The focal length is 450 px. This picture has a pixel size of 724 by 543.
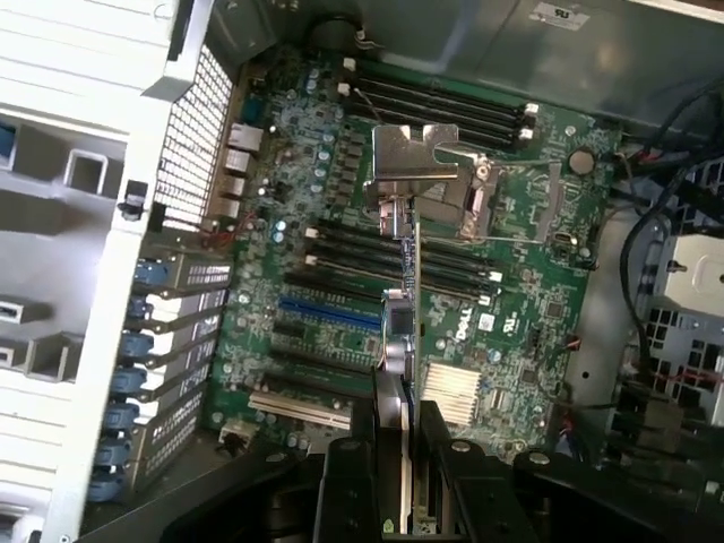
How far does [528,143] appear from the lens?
349mm

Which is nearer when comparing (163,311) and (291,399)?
(163,311)

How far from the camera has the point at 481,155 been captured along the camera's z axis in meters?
0.355

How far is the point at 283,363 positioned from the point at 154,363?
12.5 centimetres

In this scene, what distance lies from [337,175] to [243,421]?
0.702 ft

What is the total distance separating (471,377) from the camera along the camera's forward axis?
0.356m

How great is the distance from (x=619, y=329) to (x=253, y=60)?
36.7cm

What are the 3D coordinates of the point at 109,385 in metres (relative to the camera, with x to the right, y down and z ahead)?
(-0.121, 0.052, 0.211)

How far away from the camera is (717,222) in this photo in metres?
0.315

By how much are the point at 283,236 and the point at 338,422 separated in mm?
153

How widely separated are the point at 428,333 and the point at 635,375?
0.175 metres

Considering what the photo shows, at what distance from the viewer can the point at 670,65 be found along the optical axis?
27.0 centimetres

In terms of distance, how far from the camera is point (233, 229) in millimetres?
349

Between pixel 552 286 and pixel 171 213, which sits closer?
pixel 171 213

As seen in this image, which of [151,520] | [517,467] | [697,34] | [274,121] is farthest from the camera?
[274,121]

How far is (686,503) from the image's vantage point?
0.286m

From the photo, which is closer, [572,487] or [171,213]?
[572,487]

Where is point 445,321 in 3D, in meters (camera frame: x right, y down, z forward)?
(0.068, 0.037, 0.362)

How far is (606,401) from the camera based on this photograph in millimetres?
378

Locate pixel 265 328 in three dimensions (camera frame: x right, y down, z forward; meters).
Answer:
(-0.078, 0.042, 0.363)

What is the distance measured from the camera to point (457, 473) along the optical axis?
0.306ft

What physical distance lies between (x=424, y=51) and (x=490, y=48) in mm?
52

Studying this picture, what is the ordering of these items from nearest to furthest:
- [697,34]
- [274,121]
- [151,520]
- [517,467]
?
[151,520] → [517,467] → [697,34] → [274,121]
